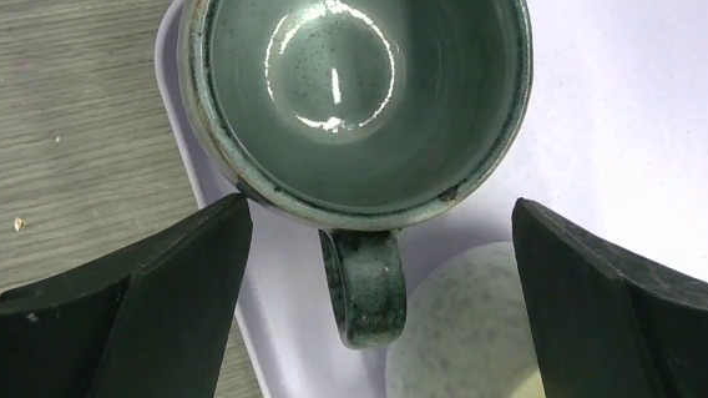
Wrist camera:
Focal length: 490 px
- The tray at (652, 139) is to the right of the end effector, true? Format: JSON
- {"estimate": true}
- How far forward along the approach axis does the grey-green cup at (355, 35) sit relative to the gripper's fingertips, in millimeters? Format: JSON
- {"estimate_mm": 49}
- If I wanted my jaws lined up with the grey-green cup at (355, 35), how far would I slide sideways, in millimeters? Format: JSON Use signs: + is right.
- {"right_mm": -8}
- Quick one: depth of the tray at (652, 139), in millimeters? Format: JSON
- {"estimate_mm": 232}
